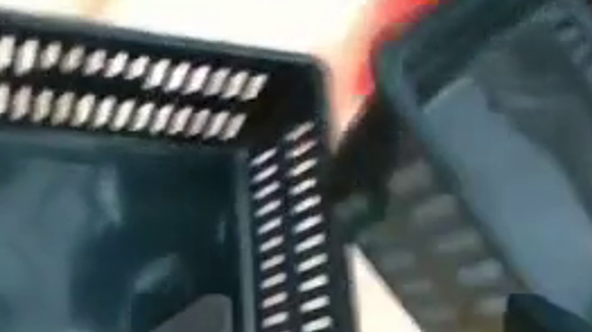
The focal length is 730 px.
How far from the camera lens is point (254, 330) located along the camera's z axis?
25.7 cm

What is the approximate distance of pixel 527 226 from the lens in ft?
0.596

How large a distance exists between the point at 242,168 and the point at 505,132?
118mm

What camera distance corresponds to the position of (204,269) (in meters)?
0.261

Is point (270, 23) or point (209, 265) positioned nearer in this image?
point (209, 265)

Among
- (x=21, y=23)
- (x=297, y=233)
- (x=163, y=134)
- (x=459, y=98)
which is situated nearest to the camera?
(x=459, y=98)

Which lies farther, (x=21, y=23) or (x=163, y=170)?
(x=163, y=170)

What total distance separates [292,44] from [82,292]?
0.141 m

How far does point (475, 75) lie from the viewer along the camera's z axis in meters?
0.190

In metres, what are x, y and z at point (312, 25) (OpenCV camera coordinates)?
(0.008, -0.062, 0.329)

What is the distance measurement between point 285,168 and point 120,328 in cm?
7.8

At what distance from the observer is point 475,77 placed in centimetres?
19.0

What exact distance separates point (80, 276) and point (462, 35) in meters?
0.152

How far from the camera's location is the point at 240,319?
0.850 ft

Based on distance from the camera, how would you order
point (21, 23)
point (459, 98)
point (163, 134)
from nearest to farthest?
point (459, 98)
point (21, 23)
point (163, 134)

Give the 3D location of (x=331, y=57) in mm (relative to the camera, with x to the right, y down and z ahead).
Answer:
(15, -47, 325)

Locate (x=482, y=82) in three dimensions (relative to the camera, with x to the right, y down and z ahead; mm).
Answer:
(48, -21, 190)

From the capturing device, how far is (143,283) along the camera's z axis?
0.250 metres

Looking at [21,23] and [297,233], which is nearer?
[21,23]

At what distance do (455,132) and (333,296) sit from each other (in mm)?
70

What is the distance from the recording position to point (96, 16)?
28.8cm

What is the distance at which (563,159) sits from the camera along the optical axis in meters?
0.196

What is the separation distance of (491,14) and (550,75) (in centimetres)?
4.9
